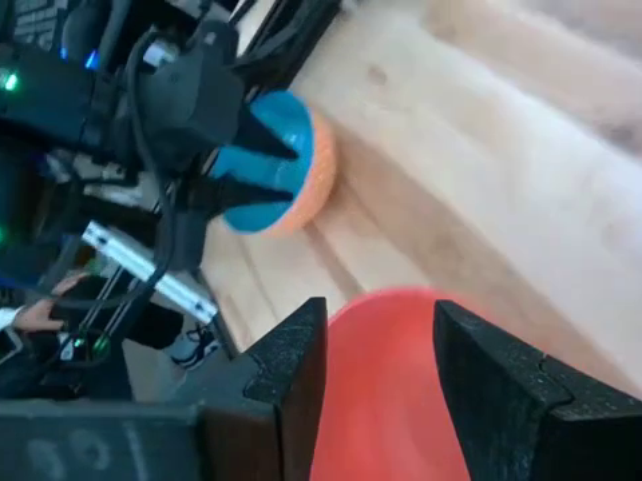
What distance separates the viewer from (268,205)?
36.1 cm

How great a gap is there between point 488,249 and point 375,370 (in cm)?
10.6

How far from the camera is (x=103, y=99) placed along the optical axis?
0.26m

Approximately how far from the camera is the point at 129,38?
0.67m

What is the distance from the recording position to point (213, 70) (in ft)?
0.81

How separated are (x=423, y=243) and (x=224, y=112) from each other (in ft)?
0.52

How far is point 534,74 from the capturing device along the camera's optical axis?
27.1cm

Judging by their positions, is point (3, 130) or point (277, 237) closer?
point (3, 130)

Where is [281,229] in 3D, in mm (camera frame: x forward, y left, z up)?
(341, 30, 9)

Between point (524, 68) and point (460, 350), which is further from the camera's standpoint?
point (524, 68)

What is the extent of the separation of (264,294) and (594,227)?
27.3cm

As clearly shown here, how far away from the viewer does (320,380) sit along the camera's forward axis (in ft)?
0.30

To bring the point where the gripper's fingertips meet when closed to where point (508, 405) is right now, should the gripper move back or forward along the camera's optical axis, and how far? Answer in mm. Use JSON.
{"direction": "back", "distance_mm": 43}

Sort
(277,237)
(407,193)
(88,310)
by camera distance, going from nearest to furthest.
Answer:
(407,193), (277,237), (88,310)

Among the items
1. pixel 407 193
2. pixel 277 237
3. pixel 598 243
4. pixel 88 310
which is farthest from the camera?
pixel 88 310

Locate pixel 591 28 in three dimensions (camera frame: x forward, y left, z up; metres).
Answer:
(0.253, -0.164, 0.128)

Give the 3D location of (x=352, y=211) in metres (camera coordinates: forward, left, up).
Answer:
(0.352, -0.026, 0.023)

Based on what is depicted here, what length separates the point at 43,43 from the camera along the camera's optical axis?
0.75 metres

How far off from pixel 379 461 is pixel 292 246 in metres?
0.19

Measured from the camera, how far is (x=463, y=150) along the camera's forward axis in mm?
295

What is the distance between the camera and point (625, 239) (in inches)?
8.72

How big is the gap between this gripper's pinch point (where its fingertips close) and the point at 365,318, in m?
0.14

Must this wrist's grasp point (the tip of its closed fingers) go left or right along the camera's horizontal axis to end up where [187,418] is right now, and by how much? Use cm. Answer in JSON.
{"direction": "left", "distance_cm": 2.6}

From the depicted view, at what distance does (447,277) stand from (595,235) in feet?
0.30

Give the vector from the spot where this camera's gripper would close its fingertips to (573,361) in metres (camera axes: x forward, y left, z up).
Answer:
(0.119, -0.121, -0.046)

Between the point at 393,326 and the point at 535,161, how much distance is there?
13.4 cm
